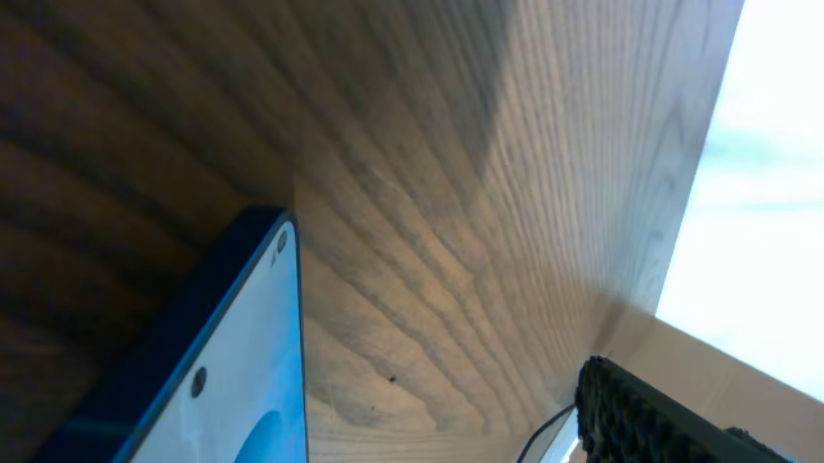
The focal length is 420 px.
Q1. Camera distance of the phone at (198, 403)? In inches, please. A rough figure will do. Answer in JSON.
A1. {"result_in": 2}

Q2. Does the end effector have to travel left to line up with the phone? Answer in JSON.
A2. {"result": true}

